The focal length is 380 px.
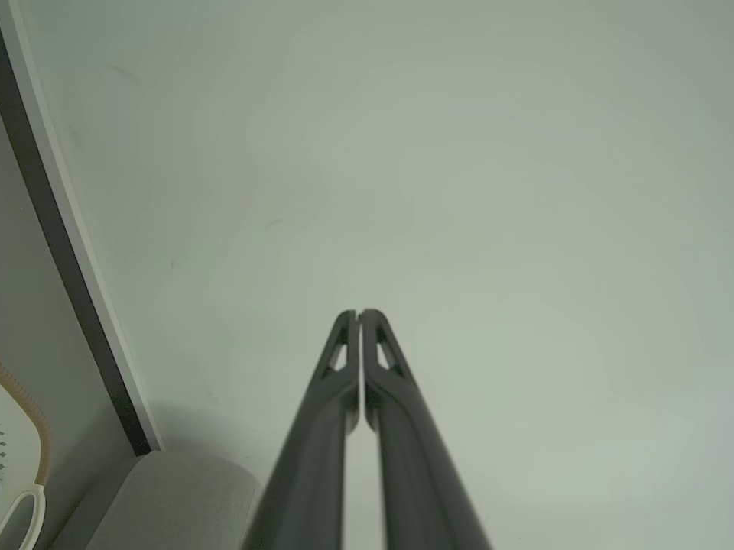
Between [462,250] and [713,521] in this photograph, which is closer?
[462,250]

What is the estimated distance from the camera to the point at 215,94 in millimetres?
450

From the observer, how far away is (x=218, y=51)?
42.4 centimetres

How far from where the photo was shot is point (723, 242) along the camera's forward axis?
0.52 meters

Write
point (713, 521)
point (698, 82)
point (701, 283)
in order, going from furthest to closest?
point (713, 521) > point (701, 283) > point (698, 82)

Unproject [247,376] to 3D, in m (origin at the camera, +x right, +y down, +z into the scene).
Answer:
(-0.235, 0.200, 0.726)

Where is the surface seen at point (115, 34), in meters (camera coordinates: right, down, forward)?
(-0.301, -0.289, 0.413)

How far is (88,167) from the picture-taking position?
0.50 metres

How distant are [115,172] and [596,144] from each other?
643mm

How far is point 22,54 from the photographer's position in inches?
16.39

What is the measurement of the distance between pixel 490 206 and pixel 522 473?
552mm

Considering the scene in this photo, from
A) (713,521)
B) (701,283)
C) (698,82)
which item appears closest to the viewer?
(698,82)

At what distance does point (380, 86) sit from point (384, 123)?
0.04m

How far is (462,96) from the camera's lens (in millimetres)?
458

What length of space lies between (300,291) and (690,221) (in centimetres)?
56.6

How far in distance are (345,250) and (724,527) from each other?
0.91m

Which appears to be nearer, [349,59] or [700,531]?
[349,59]

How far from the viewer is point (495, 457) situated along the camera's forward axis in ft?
2.41

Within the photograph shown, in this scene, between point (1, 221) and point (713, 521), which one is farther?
point (713, 521)

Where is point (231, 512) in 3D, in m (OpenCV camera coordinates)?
(-0.218, 0.381, 0.590)

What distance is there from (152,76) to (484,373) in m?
0.66

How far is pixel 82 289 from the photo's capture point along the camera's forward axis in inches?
23.82

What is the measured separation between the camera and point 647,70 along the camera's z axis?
1.374 feet
